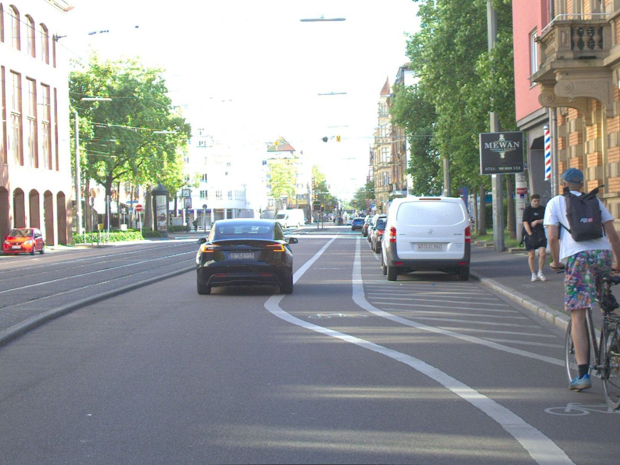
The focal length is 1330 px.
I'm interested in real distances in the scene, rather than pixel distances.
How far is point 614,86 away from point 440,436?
740 inches

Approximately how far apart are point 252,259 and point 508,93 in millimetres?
24045

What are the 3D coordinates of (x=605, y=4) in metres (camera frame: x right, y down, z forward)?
(6.46, -4.97, 29.06)

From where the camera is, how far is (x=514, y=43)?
155ft

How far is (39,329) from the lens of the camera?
17553mm

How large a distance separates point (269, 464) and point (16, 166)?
2661 inches

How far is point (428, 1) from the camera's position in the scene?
71.2 meters

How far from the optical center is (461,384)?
12682mm

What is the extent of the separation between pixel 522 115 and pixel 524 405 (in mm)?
35708

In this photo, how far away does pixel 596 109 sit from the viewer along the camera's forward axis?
2957 cm

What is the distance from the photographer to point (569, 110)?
29661 millimetres

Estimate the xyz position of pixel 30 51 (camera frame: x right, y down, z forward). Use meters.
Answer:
(-16.54, -10.63, 78.40)

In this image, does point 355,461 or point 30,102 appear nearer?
point 355,461

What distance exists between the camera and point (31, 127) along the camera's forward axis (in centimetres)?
7839

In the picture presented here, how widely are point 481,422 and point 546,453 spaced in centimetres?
130

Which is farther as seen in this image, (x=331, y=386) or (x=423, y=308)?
(x=423, y=308)

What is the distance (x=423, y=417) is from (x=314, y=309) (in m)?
11.7

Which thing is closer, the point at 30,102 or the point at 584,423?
the point at 584,423

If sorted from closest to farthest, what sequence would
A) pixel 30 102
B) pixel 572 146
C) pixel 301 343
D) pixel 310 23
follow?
pixel 301 343, pixel 572 146, pixel 310 23, pixel 30 102

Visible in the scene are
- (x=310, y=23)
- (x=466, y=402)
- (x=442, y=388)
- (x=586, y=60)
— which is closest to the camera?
(x=466, y=402)

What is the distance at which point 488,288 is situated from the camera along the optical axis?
93.3 feet

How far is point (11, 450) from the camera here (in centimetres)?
881

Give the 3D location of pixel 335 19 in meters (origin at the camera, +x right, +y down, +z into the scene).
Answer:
(0.92, -7.65, 47.94)
